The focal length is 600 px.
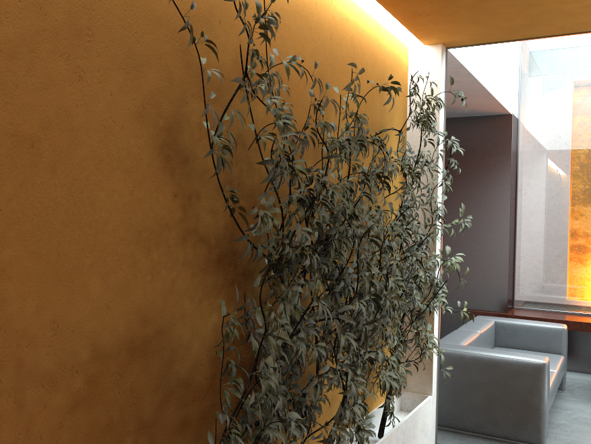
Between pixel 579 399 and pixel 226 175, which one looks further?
pixel 579 399

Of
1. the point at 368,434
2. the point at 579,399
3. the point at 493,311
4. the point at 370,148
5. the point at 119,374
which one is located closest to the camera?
the point at 119,374

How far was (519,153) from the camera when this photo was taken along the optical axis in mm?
7617

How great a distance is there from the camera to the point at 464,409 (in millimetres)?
4759

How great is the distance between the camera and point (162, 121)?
2129mm

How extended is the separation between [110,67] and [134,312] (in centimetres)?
81

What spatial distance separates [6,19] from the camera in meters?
1.58

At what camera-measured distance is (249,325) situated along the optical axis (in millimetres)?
2146

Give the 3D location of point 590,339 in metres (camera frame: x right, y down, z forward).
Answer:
(3.35, 1.33, 6.81)

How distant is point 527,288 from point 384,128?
4.41 metres

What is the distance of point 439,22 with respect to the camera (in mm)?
3946

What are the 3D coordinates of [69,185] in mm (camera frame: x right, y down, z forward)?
(-673, -110, 1777)

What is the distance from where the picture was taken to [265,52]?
8.93 feet

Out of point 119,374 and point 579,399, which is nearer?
point 119,374

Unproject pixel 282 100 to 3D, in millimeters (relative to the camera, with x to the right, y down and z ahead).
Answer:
(-65, -582, 2871)

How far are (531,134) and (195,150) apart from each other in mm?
6297

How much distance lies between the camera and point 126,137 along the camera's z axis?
198 centimetres

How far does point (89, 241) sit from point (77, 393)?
0.47m

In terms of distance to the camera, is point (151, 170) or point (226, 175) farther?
point (226, 175)

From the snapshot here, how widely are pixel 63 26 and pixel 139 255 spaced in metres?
0.76

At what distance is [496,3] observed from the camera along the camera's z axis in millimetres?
3568

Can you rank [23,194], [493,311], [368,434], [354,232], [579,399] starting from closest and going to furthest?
[23,194], [354,232], [368,434], [579,399], [493,311]

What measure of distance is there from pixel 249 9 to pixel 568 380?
5.66 metres
